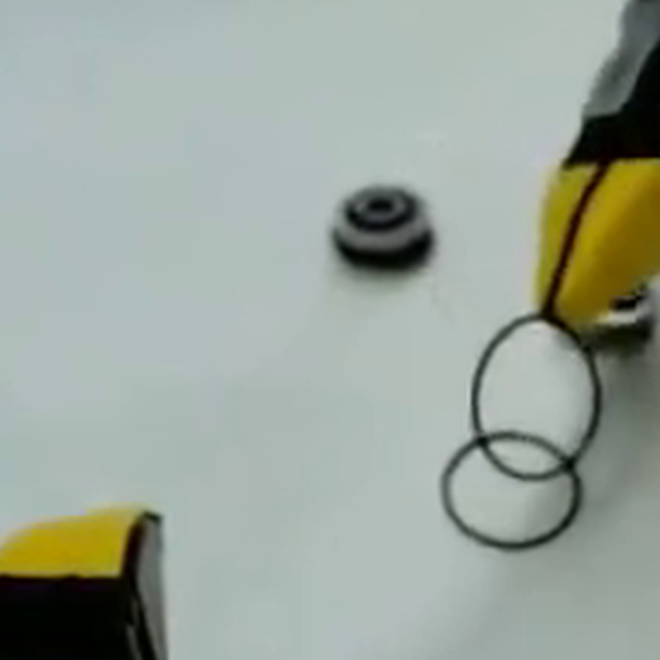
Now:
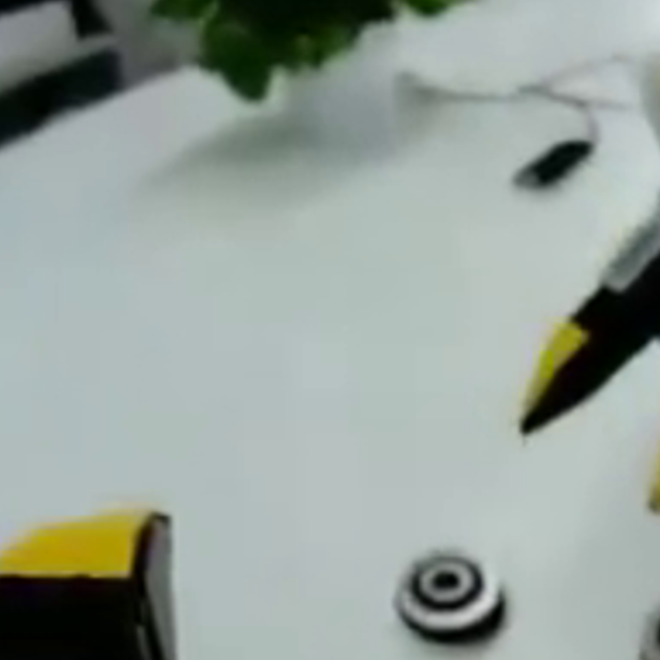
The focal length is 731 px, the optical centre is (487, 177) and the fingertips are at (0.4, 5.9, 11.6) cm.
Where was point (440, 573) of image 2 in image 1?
[375, 198]
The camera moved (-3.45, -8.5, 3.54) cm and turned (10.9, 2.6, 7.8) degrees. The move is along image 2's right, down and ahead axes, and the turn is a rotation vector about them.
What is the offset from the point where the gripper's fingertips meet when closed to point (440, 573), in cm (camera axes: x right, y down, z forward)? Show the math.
In image 1: (375, 198)
Lens distortion: too large to triangulate
Depth ~ 26.6 cm
Right of the camera ~ -2.0 cm
Down from the camera ~ 16.1 cm
Offset = (right, down, depth) - fingertips = (-2.0, 16.1, 26.6) - (0.4, 5.9, 11.6) = (-2.4, 10.2, 15.0) cm
If I closed now, would that point be between the fingertips? no
